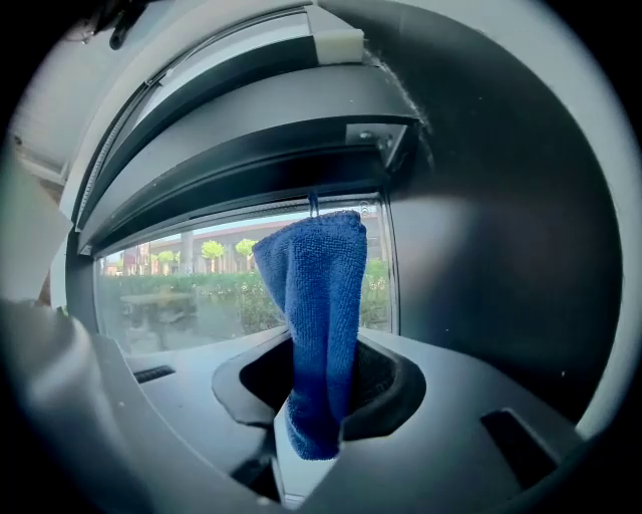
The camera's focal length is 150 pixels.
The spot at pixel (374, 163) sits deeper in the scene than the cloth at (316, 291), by 2 centimeters.
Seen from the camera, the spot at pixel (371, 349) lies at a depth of 6 centimeters.
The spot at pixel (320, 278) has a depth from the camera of 8 centimeters.
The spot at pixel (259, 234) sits 16 centimeters from the camera.
